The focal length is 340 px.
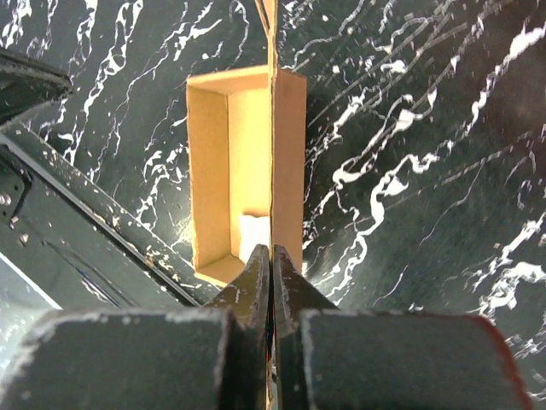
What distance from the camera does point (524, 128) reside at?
282mm

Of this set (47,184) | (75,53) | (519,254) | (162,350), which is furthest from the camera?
(47,184)

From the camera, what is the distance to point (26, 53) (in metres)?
0.400

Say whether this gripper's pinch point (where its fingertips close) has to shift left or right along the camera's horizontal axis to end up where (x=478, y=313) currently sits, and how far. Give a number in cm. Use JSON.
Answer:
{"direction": "right", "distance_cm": 2.2}

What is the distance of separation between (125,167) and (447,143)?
33.8 cm

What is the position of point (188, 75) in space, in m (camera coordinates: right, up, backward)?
(-0.093, 0.141, -0.352)

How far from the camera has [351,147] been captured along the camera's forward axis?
0.319 meters

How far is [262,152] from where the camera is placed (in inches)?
11.91

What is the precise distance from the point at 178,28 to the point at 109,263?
0.918ft

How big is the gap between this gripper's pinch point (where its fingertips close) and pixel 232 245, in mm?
205

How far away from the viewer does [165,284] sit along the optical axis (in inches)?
15.32

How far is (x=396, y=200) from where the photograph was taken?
31.5 centimetres

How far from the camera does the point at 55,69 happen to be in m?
0.238

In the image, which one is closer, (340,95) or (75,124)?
(340,95)

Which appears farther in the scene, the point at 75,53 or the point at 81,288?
the point at 81,288

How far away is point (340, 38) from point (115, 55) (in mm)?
248

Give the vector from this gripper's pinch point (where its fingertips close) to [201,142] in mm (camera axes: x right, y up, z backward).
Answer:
(-68, 81, -161)

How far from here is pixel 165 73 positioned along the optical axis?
1.176ft

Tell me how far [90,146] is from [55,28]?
14.2cm

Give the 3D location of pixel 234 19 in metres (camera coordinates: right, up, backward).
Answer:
(-0.042, 0.190, -0.333)

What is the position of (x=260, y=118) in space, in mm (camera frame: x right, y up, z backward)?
(-14, 80, -298)

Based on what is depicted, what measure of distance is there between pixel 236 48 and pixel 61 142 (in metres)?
0.244

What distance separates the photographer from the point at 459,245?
305mm

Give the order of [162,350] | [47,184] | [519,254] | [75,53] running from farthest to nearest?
[47,184], [75,53], [519,254], [162,350]

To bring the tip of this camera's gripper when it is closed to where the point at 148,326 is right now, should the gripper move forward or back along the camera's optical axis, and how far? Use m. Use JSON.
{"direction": "back", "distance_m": 0.116}

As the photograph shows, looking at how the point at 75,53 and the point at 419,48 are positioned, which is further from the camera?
the point at 75,53

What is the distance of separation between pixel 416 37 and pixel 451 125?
0.084 metres
